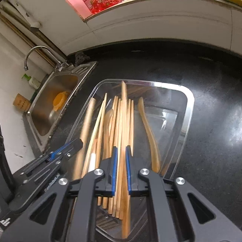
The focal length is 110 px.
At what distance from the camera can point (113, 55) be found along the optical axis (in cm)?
36.7

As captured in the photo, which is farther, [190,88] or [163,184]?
[190,88]

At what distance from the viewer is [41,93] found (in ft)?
1.971

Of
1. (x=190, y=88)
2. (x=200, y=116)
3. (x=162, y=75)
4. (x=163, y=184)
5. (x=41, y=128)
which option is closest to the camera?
(x=163, y=184)

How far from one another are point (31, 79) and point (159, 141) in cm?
95.2

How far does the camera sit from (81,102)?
0.328 metres

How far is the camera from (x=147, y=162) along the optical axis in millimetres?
178

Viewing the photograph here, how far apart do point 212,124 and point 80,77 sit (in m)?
0.434

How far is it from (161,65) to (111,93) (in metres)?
0.144

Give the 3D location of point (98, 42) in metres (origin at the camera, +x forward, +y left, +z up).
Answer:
(0.376, 0.091, 0.314)

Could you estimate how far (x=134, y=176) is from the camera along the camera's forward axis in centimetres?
7.6

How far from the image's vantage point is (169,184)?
68 millimetres

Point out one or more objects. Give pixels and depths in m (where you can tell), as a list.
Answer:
- wooden stick (124, 112)
- curved wooden spoon (148, 126): 0.196 m

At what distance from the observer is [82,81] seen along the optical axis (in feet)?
1.200

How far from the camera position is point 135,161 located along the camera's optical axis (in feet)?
0.312

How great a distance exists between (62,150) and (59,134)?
203 mm

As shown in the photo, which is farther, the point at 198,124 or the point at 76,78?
the point at 76,78

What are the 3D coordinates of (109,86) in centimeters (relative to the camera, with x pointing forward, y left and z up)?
(24.8, 2.6, 7.6)
